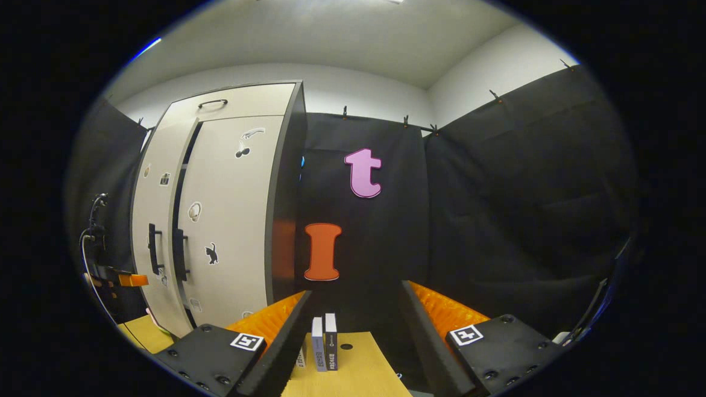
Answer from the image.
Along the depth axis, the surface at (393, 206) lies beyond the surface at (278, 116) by 66.3 cm.
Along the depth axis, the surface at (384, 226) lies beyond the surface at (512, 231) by 42.2 cm.
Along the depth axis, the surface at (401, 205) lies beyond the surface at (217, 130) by 71.7 cm.
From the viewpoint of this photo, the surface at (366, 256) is 102.8 cm away.
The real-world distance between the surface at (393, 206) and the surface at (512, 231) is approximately 69.7 cm.
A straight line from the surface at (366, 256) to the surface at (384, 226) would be 21.7 cm long.
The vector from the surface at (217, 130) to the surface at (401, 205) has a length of 102.5 cm.
